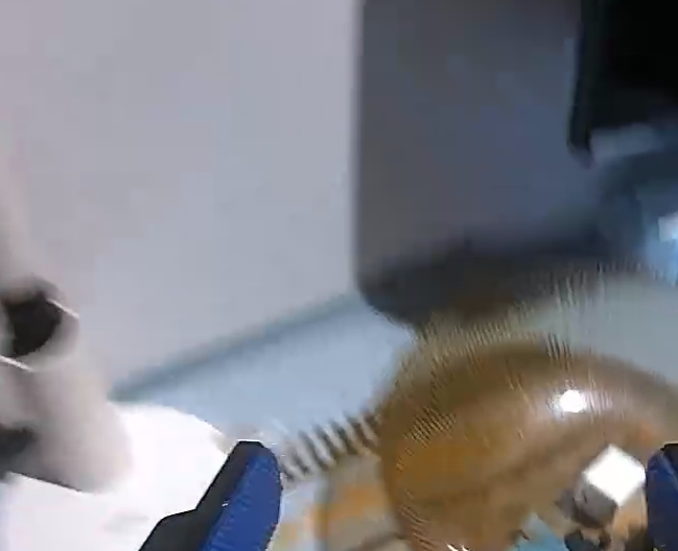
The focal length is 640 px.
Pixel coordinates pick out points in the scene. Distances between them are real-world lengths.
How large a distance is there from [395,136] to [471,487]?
22.4cm

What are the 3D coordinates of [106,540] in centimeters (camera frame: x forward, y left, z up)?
(31.2, 13.1, -14.0)

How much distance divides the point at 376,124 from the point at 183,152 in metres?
0.12

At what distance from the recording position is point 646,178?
0.55 m

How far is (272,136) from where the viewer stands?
370mm

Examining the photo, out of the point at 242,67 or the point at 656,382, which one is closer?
the point at 242,67

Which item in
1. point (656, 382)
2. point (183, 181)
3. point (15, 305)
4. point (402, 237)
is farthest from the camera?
point (402, 237)

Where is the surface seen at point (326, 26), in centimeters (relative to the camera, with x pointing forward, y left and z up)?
(34.6, 1.1, 14.0)

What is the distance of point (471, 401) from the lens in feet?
1.23

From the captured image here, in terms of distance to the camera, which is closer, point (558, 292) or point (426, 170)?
point (558, 292)

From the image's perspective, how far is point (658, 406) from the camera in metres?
0.38

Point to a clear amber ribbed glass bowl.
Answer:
(632, 486)

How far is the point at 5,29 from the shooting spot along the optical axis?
0.27 meters

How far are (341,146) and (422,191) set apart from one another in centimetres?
7.8

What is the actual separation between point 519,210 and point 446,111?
0.12 metres

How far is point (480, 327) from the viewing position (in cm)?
37.8

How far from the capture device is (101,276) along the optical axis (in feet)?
1.20

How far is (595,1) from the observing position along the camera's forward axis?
0.961ft
